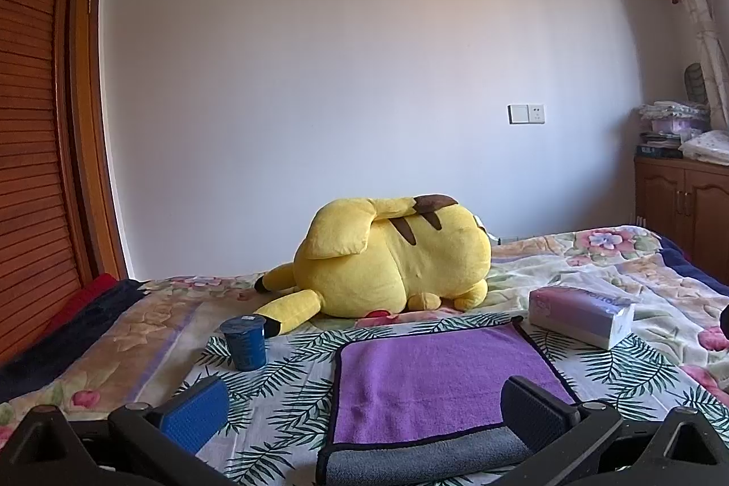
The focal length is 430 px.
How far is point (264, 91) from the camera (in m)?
1.65
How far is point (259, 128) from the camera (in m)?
1.70
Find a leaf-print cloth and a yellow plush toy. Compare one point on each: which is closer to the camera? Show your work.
Leaf-print cloth: pixel (273, 433), depth: about 44.4 cm
Yellow plush toy: pixel (368, 255), depth: about 77.5 cm
Depths: 44.4 < 77.5
Closer to the camera: leaf-print cloth
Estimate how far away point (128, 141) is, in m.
1.69
